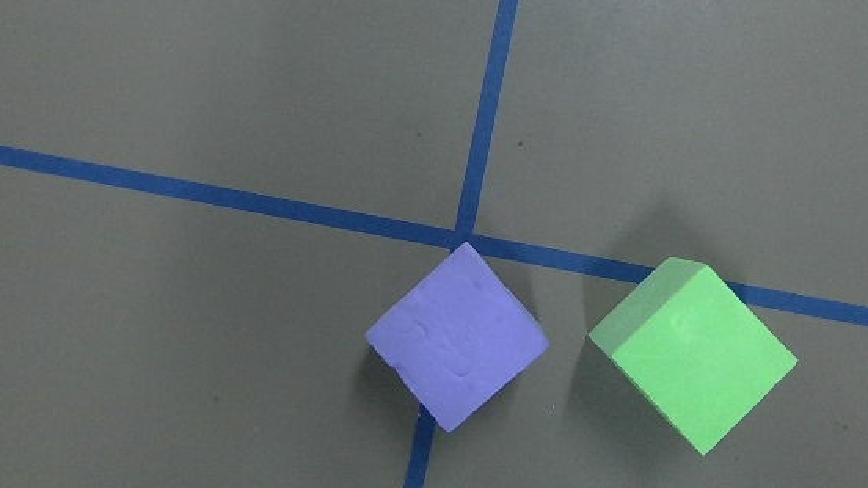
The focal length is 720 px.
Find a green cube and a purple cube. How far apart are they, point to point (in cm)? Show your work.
Green cube: at (691, 345), depth ≈ 32.1 cm
Purple cube: at (457, 338), depth ≈ 32.3 cm
Offset across the image ≈ 10.4 cm
Depth offset = 32.3 - 32.1 = 0.2 cm
Straight-line distance = √(offset across the image² + depth offset²) = √(10.4² + 0.2²) = 10.4 cm
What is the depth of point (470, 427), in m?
0.378
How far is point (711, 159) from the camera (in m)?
0.386
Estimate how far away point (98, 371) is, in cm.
37.8
